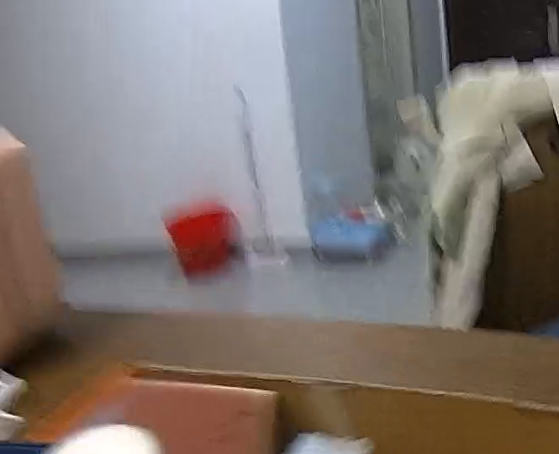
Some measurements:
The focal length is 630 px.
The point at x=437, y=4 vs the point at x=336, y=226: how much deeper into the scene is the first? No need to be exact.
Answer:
Around 5 ft, I think.
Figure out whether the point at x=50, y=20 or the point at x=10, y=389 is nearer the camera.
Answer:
The point at x=10, y=389, by the look of it.
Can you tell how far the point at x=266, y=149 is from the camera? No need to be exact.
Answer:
Maybe 10 ft.
